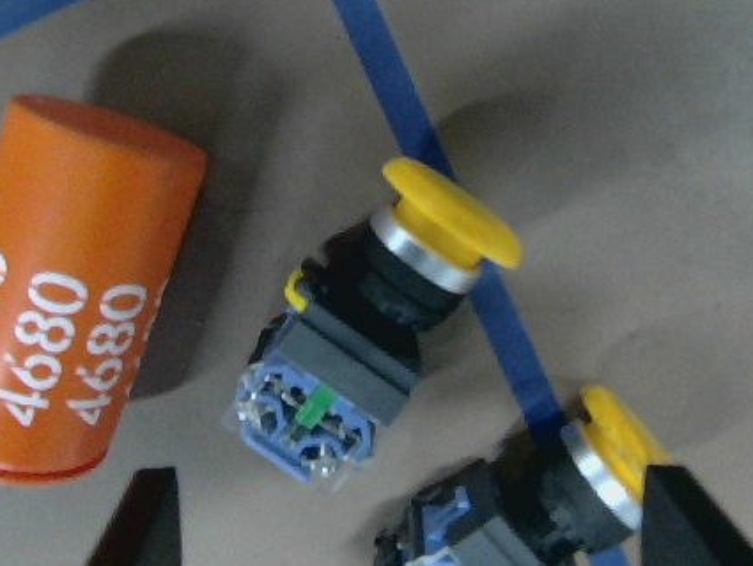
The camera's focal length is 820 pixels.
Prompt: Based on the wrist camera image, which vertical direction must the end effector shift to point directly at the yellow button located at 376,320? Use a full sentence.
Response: In the camera picture, the vertical way to aim at the yellow button located at 376,320 is up.

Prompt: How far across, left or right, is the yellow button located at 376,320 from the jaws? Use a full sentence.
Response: The left-right offset of the yellow button located at 376,320 with respect to the end effector is 0.3 in left.

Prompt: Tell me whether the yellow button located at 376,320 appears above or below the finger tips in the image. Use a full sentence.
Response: The yellow button located at 376,320 appears above the finger tips in the image.

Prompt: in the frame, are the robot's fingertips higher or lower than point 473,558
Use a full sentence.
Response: The robot's fingertips are higher in the frame.

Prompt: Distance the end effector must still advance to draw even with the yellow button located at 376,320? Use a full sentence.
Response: The fingertips would draw even with the yellow button located at 376,320 after a forward move of 1.2 in.

